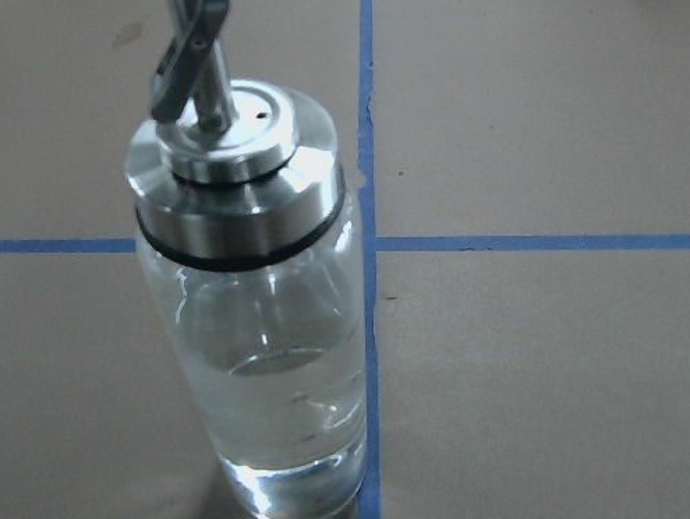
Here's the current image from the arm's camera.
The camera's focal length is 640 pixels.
Which one is less deep in the scene, point (519,342) or point (10,136)?
point (519,342)
If I'm looking through this camera, how far away is point (322,415), in centimetres? Roughly is fine.
20 centimeters
How much distance lies between point (519,342) and point (233,307), point to point, in centimetres? Roughly is fine.
19 centimeters
